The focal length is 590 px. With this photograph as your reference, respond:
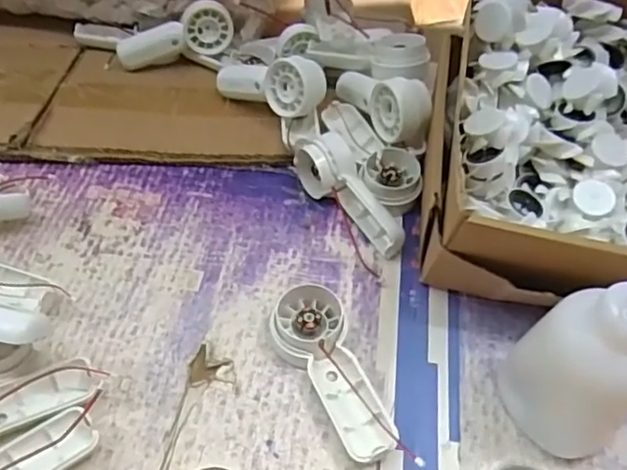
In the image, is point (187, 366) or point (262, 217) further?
point (262, 217)

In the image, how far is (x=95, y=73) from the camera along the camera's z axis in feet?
1.839

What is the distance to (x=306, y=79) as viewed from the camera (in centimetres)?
46.2

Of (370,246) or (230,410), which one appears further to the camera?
(370,246)

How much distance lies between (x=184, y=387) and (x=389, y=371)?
0.126 m

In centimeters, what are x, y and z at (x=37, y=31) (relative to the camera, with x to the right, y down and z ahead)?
(-30.6, -22.5, 63.8)

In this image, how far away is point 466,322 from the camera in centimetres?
38.6

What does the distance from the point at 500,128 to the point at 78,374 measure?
0.291 meters

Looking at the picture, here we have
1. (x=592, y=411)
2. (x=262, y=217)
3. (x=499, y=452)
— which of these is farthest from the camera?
(x=262, y=217)

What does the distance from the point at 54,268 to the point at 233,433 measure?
7.12 inches

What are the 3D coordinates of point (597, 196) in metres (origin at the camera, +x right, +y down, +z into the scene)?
(0.168, -0.023, 0.356)

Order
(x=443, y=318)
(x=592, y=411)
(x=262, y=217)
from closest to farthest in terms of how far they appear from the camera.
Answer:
1. (x=592, y=411)
2. (x=443, y=318)
3. (x=262, y=217)

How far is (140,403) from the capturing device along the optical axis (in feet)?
1.135

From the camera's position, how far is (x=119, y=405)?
1.132ft

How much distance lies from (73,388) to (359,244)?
0.211 meters

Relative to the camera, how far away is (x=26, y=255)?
0.417 metres

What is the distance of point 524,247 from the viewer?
12.29 inches

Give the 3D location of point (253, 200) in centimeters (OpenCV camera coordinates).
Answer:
(-4.8, -2.7, 46.2)

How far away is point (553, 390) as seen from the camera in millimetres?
309

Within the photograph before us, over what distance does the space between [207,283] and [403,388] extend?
0.149 metres

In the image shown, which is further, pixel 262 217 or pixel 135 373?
pixel 262 217

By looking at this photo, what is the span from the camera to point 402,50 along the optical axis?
47.4cm

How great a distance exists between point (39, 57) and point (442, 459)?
20.79 inches
